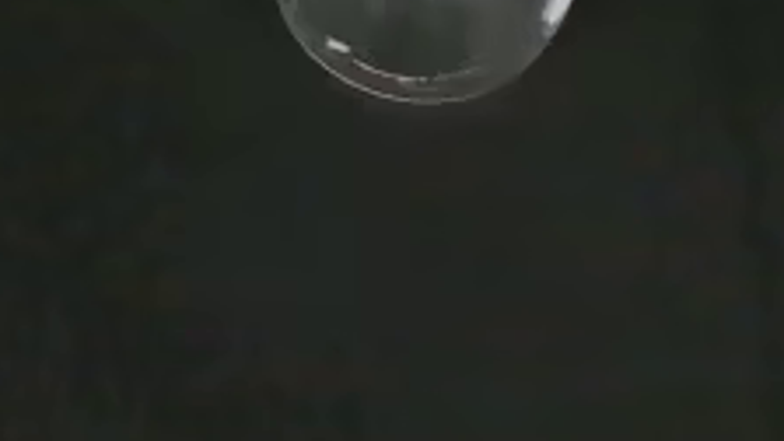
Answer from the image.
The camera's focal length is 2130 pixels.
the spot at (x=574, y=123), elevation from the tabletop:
0in
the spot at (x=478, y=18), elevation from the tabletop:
1in
